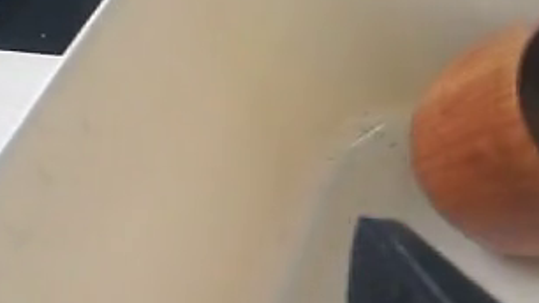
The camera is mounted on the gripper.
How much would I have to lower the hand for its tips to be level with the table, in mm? 185 mm
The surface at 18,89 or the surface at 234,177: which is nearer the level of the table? the surface at 18,89
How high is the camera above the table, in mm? 273 mm
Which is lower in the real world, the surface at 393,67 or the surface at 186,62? the surface at 393,67
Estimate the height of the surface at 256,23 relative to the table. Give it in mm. 77 mm
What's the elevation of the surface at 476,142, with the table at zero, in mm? 57 mm
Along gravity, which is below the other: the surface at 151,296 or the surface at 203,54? the surface at 151,296
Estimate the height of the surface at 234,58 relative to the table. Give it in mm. 74 mm
